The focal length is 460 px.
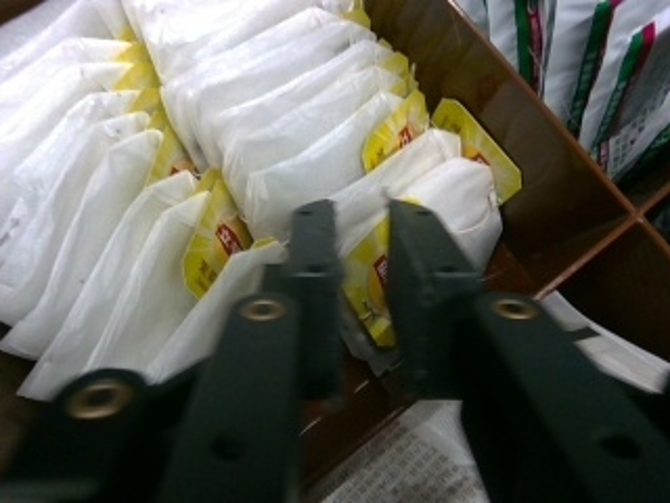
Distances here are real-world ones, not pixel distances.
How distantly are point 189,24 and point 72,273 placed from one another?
0.066 meters

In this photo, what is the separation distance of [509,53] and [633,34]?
2.6 cm

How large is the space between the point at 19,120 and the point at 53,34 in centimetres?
2.3

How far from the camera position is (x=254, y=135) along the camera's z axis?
0.107 m

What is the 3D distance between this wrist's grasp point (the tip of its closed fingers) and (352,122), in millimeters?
34

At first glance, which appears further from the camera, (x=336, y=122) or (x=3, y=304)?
(x=336, y=122)

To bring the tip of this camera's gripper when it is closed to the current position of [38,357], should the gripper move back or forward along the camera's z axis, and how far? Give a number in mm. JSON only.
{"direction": "back", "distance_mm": 19}

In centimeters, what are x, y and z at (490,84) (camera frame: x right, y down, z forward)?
(3.8, -4.1, 11.2)

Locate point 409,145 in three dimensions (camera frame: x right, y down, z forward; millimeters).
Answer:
(19, -27, 116)

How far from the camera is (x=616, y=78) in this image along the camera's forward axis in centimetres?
10.8

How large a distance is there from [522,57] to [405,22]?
32mm

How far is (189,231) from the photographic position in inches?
4.15

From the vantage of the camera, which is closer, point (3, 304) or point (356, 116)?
point (3, 304)

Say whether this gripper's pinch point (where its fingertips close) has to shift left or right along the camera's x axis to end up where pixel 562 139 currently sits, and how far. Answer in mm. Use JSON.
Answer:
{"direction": "right", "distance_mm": 43}

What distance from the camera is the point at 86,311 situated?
95 millimetres

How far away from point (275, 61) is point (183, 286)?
2.33 inches

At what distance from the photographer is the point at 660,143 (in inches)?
4.49

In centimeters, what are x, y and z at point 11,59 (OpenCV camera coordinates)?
(-7.5, -4.5, 10.4)

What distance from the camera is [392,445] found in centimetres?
9.8

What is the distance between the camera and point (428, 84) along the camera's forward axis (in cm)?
12.8

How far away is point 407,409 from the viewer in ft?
0.337

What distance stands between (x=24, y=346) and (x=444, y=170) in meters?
0.102

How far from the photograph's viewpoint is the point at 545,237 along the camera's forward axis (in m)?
0.121

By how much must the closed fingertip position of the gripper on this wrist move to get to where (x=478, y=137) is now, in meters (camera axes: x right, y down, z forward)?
(0.030, -0.032, 0.010)
